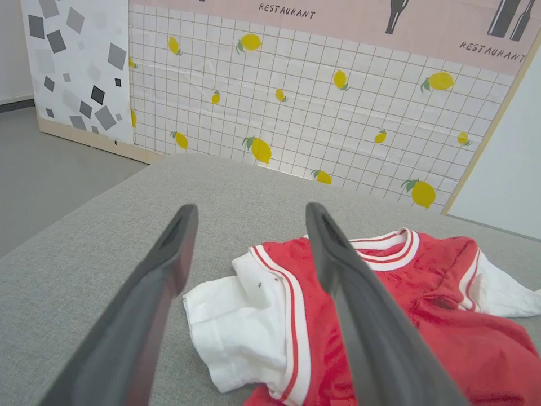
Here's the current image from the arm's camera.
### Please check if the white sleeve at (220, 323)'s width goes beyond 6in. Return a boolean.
False

